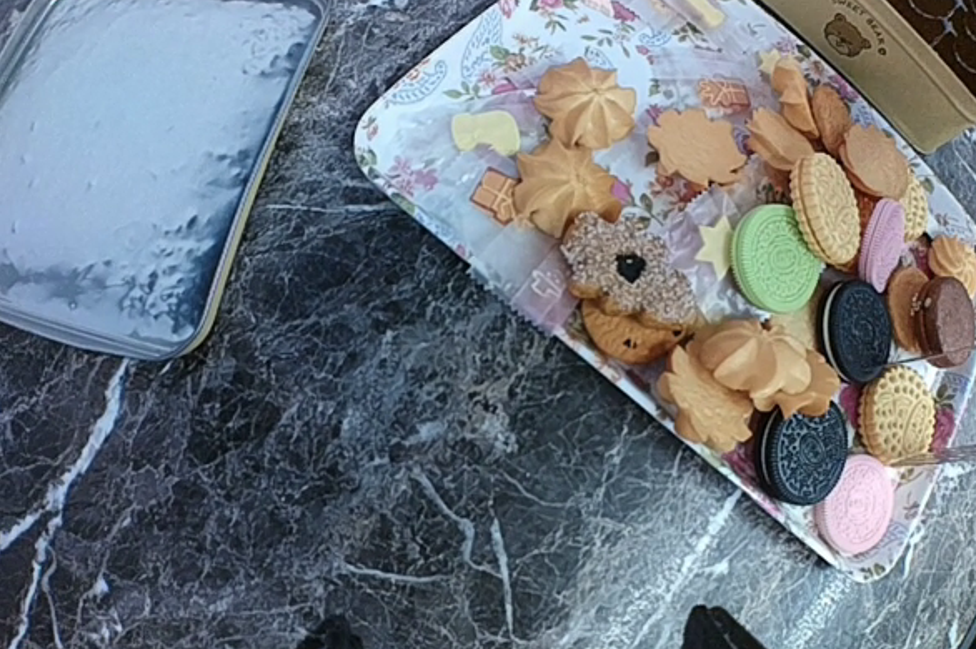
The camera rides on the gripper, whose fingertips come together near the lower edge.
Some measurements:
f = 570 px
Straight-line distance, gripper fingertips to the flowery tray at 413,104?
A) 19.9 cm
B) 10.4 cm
A
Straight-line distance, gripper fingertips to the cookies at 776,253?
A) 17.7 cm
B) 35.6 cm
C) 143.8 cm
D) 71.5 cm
A
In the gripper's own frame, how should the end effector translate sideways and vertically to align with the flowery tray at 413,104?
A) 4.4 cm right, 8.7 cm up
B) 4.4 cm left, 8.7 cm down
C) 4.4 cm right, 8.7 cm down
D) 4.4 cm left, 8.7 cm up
D
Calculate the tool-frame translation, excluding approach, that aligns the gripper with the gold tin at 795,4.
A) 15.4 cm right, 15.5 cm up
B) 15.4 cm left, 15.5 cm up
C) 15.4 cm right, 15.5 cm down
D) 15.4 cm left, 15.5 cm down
A
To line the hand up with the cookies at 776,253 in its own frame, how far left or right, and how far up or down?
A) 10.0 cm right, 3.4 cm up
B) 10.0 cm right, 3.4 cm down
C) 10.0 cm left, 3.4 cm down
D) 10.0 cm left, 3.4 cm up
A
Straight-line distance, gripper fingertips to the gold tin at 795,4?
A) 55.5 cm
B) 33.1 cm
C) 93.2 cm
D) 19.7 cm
B
